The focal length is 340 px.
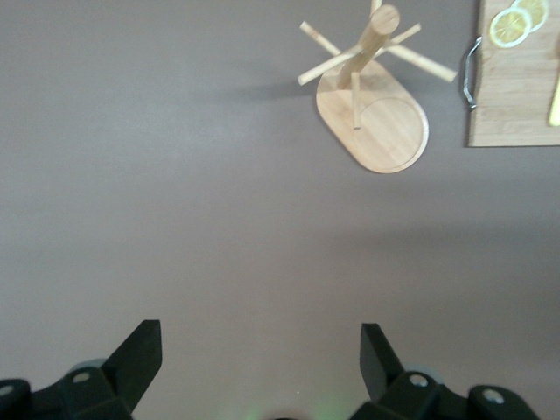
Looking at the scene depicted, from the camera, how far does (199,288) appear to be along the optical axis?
65.9 centimetres

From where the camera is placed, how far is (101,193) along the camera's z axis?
632 millimetres

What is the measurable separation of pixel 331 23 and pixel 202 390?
74.3 centimetres

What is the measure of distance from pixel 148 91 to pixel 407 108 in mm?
451

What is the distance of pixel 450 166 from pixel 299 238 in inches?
11.72

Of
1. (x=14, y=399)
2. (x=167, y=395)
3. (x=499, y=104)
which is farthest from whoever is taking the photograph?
(x=167, y=395)

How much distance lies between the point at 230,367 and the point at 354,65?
600 millimetres

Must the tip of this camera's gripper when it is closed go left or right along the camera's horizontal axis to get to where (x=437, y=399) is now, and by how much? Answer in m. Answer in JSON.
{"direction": "right", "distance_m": 0.056}

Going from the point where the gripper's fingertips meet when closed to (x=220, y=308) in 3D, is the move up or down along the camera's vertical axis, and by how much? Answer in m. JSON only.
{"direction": "down", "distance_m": 0.124}

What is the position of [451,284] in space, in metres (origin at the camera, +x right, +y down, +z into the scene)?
(0.319, 0.135, 0.638)

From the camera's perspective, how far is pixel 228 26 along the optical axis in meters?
0.571

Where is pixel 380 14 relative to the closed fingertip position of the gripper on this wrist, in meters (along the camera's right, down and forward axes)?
(0.096, -0.237, 0.130)

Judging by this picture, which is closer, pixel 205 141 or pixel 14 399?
pixel 14 399

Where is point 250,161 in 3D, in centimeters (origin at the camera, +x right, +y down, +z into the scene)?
(-5.8, -9.4, 61.1)

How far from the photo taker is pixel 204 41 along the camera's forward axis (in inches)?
22.71

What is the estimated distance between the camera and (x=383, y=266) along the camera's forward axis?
63.7 centimetres

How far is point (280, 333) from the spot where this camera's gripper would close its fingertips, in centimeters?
53.6

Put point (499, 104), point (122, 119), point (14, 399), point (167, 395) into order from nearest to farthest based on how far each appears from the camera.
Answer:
point (14, 399) → point (499, 104) → point (122, 119) → point (167, 395)

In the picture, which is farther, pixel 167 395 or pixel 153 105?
pixel 167 395

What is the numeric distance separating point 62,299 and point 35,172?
0.833ft

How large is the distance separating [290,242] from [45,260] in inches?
18.99

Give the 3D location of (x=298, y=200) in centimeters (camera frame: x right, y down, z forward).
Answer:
(2.9, -2.4, 62.1)

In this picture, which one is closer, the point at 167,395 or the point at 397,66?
the point at 397,66

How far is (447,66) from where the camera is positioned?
569 mm

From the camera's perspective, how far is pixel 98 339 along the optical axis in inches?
27.10

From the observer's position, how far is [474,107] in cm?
56.5

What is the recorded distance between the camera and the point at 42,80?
59.8 centimetres
